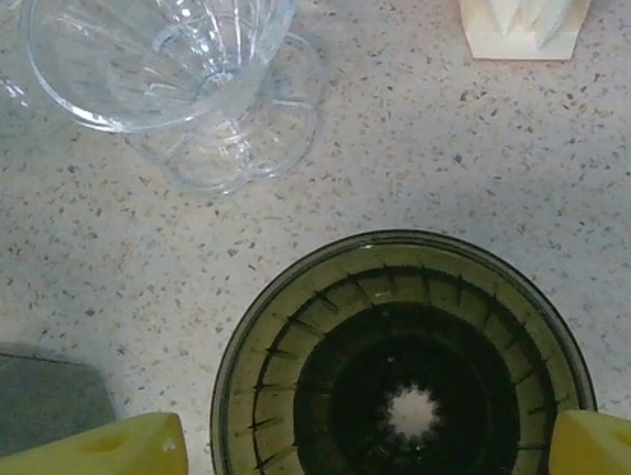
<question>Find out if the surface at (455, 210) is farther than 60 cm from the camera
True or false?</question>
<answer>False.</answer>
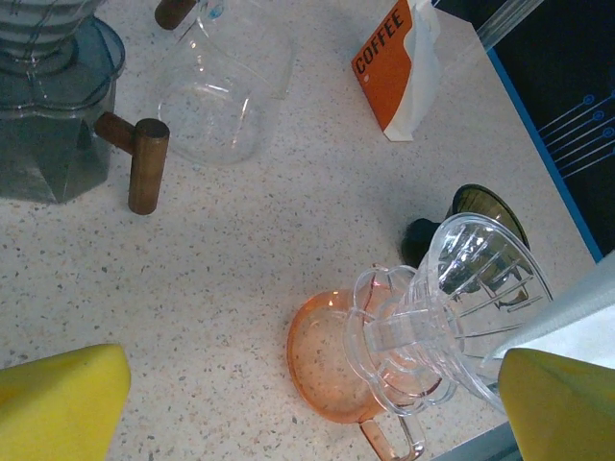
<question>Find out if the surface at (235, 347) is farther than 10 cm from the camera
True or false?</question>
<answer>True.</answer>
